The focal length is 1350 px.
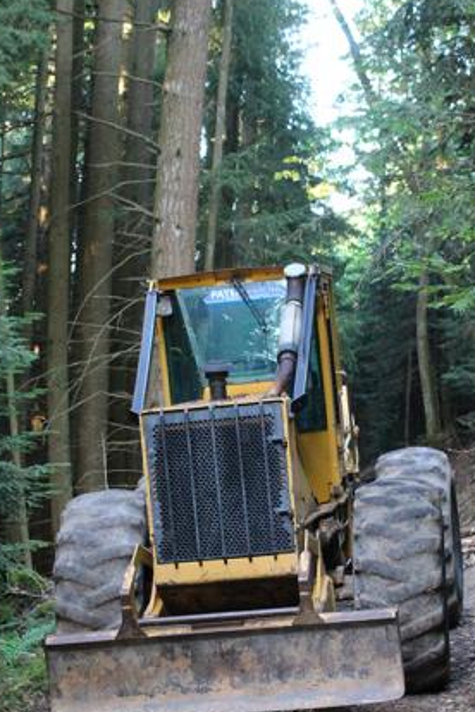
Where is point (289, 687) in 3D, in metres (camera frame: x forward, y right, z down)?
(8.17, 0.32, 2.02)

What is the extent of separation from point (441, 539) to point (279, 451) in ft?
4.63

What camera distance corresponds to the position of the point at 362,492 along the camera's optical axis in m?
9.63

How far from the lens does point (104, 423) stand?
19.9 m

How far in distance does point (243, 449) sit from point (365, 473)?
2.70 m

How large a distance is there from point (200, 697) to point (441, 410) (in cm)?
2367

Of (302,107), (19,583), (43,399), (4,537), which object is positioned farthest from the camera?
(302,107)

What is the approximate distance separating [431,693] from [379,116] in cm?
508

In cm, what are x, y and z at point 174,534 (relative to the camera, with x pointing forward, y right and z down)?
(886, -41, 117)

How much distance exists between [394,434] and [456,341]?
8.17 metres

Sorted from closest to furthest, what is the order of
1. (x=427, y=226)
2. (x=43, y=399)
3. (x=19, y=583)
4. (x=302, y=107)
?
1. (x=427, y=226)
2. (x=19, y=583)
3. (x=43, y=399)
4. (x=302, y=107)

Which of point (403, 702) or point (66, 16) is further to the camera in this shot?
point (66, 16)

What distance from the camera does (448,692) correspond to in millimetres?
9314

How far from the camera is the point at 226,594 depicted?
9.02 m

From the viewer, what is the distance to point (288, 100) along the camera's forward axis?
27.5 meters

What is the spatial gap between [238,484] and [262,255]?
1663cm

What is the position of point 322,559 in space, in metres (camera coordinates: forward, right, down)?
(9.59, 0.61, 1.46)

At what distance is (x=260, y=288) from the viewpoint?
32.4ft

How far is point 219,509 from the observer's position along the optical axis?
8803mm

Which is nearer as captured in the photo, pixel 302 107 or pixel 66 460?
pixel 66 460

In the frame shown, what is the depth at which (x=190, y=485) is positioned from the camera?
8799 millimetres

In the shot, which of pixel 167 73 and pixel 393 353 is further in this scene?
pixel 393 353

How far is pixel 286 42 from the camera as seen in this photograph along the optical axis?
94.3 ft
